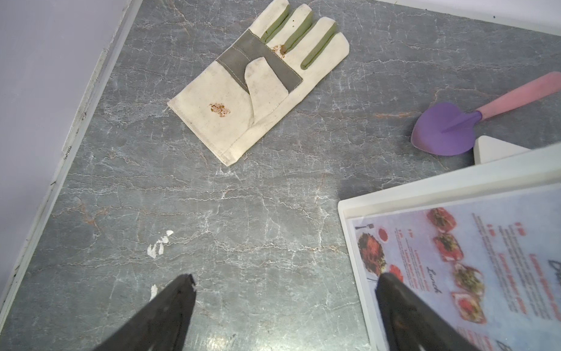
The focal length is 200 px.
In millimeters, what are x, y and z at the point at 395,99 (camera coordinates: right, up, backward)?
(170, 106, -299)

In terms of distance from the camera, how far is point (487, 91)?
0.302 m

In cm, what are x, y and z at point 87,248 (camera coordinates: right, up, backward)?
(-24.7, -8.7, -26.3)

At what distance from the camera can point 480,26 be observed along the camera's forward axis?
324 mm

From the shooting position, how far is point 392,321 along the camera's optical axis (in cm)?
8.3

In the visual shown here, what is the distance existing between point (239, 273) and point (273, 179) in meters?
0.119

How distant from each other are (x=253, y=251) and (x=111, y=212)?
19.5cm

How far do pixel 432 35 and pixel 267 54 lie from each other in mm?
266

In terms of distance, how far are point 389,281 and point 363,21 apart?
375mm

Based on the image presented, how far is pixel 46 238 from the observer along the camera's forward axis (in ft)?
0.871

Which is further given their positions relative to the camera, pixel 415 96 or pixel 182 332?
pixel 415 96

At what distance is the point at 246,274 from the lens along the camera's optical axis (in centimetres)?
25.6

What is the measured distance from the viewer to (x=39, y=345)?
243mm

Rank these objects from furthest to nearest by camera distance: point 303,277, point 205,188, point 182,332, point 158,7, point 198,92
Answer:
1. point 158,7
2. point 198,92
3. point 205,188
4. point 303,277
5. point 182,332

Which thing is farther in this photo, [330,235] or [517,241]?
[330,235]

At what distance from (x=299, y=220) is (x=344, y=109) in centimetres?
16.3

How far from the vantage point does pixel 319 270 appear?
0.839ft

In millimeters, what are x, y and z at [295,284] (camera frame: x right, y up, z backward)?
(18, -125, -253)

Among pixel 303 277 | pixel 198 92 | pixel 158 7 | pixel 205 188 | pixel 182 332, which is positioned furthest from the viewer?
pixel 158 7

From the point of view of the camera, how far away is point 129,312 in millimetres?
249

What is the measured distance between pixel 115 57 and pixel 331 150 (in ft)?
1.175

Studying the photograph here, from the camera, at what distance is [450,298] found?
14.8 cm

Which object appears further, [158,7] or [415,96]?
[158,7]
